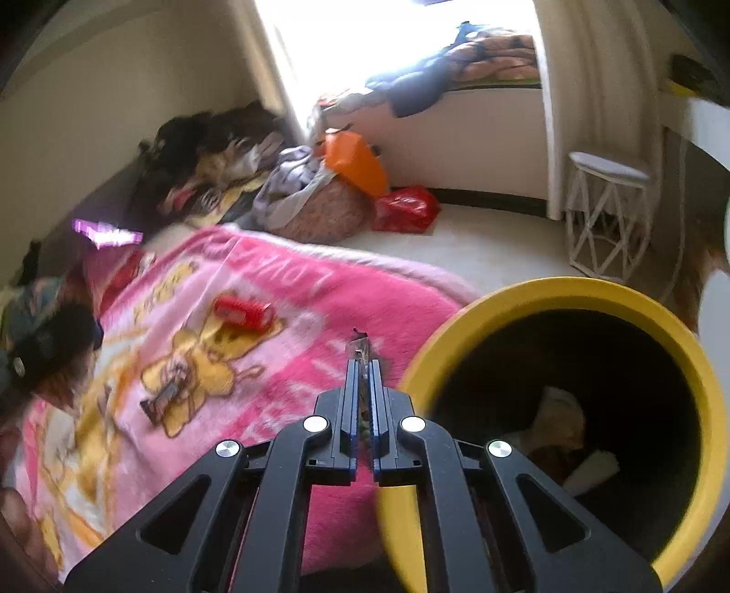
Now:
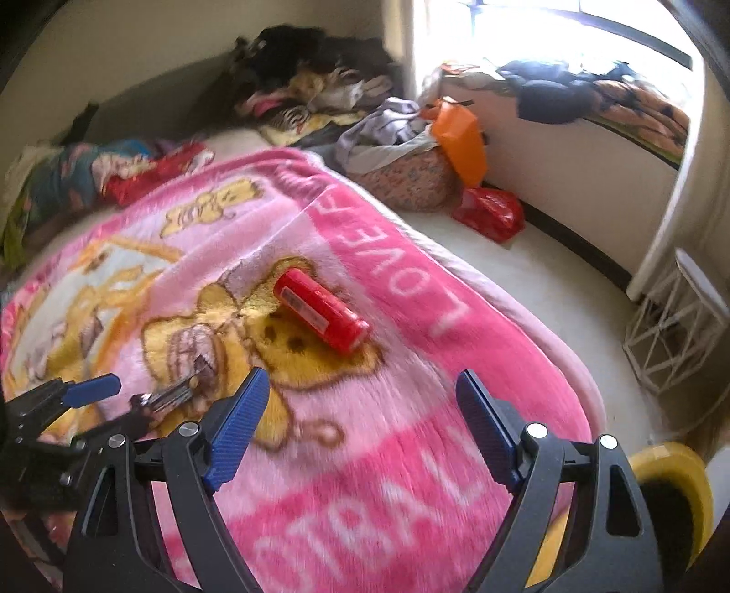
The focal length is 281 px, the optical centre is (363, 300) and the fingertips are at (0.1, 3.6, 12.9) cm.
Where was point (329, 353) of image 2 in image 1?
[252, 333]
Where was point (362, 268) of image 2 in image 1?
[264, 280]
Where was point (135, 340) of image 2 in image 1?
[137, 383]
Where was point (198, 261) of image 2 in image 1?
[164, 323]
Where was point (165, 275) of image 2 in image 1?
[145, 340]
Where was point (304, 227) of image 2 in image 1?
[225, 273]
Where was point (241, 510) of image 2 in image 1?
[213, 437]
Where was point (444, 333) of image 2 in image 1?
[317, 292]
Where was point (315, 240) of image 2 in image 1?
[234, 278]
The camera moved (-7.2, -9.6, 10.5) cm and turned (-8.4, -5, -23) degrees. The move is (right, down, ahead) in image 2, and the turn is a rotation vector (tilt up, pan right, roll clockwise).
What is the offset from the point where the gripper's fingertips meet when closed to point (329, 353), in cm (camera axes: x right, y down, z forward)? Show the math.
In image 1: (252, 333)
Lens distortion: small
With the camera's turn undone = (252, 333) rotated by (8.4, 5, 23) degrees = (283, 252)
Parallax in y = 252 - 353 = -101 px
Pixels from centre = 252 - 300 = -48 px
Depth = (focal length * move down - pixels from centre * move ahead) / parallax = (281 * (-9.6) - (-48) * 10.5) / (-101) = (-2697.6 - (-504)) / (-101) = -2193.6 / (-101) = 21.7 cm
Right of the camera = (x - centre x) * depth / focal length = (329 - 363) * 21.7 / 281 = -2.6 cm
Down from the camera = (y - centre y) * depth / focal length = (353 - 300) * 21.7 / 281 = 4.1 cm
Offset = (right, down, depth) - fingertips = (-2.6, 4.1, 21.7) - (0.1, 3.6, 12.9) = (-2.7, 0.5, 8.8) cm
Would closing now pinch that exact spot? no
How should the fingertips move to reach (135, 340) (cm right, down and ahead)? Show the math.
In image 1: (137, 383)
Lens distortion: too large to triangulate
Estimated depth: about 21.3 cm
Right of the camera: about -23.3 cm
Down from the camera: about 4.2 cm
Offset = (right, down, depth) - fingertips = (-23.3, 4.2, 21.3) - (0.1, 3.6, 12.9) = (-23.4, 0.6, 8.4) cm
Would closing now pinch that exact spot? no
